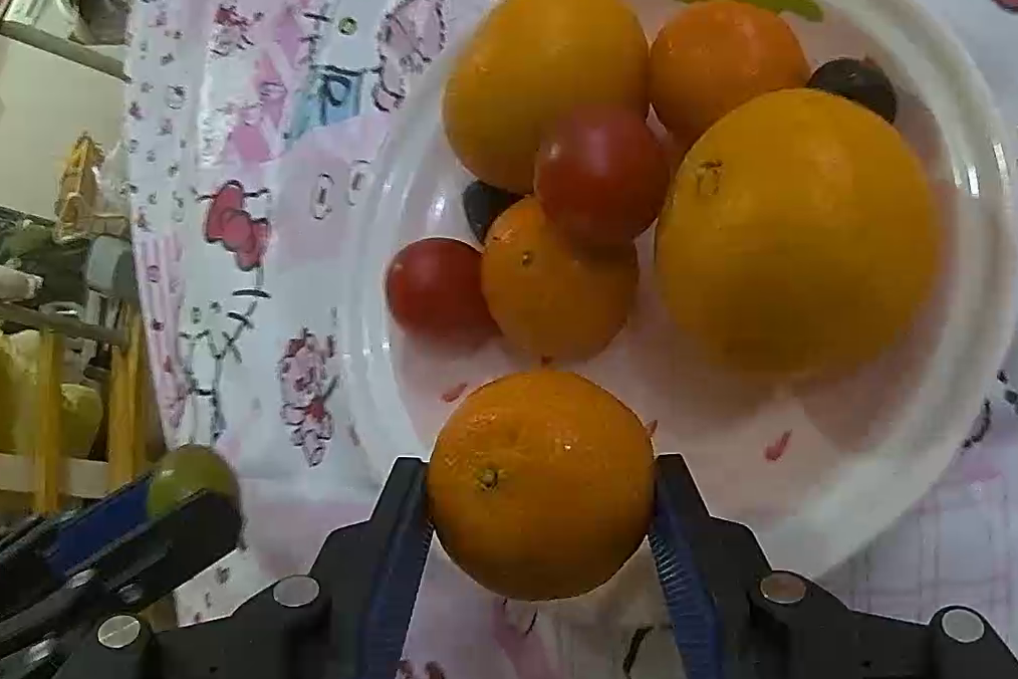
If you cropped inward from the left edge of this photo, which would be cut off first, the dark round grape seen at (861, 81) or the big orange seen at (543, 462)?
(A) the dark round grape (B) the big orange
(B) the big orange
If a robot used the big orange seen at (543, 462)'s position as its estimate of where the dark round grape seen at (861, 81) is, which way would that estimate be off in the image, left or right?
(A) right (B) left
(B) left
